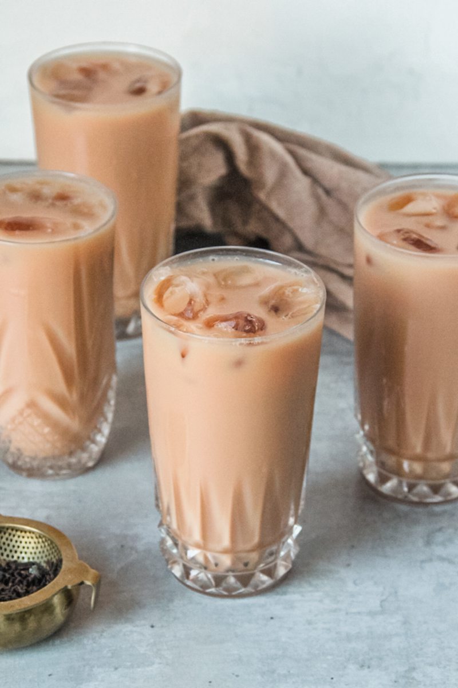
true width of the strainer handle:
1.3 centimeters
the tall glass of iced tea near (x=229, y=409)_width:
6.8 centimeters
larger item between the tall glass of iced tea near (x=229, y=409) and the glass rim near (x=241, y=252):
the tall glass of iced tea
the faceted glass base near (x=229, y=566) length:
5.4 centimeters
